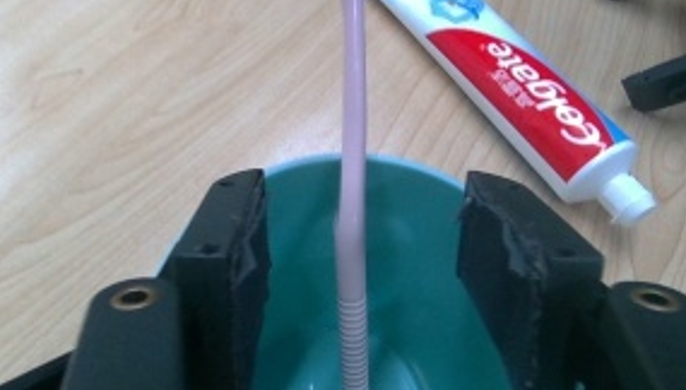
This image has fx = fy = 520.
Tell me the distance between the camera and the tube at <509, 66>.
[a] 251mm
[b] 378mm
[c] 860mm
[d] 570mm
a
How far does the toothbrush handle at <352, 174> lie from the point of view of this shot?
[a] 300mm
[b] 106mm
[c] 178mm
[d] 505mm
b
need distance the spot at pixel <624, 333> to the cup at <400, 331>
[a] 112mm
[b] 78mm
a
